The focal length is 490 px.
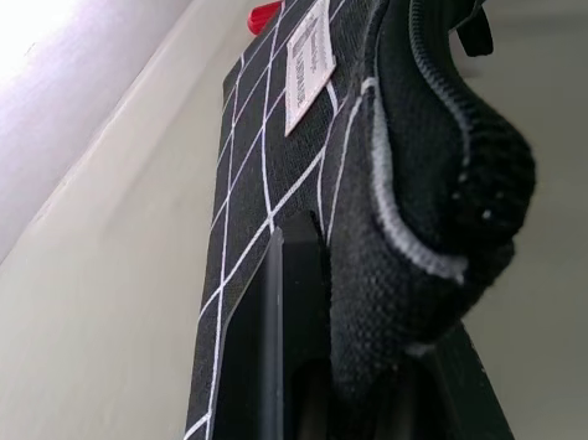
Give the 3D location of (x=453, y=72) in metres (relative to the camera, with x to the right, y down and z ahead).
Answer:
(0.022, -0.020, 0.067)

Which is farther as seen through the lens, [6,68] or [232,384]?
[6,68]

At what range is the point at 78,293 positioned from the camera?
195 millimetres

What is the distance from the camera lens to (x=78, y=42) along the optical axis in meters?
0.357

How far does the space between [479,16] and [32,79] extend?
302 millimetres

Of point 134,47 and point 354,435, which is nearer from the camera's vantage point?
point 354,435

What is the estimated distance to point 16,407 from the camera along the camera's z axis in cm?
17.0

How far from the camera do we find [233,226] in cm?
15.4

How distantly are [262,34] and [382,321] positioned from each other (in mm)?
167

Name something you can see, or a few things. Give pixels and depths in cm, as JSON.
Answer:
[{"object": "small white label", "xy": [310, 56], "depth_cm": 14.6}]

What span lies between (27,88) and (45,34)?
88 mm

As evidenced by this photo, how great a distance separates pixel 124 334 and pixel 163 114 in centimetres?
12.6

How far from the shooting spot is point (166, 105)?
0.258 metres

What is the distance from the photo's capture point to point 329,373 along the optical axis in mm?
67

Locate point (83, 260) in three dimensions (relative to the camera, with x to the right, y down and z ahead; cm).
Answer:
(-8.8, 1.7, 20.5)

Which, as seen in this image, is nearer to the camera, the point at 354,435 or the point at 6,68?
the point at 354,435

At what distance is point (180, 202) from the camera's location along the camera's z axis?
20.7 cm

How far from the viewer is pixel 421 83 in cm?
6.6
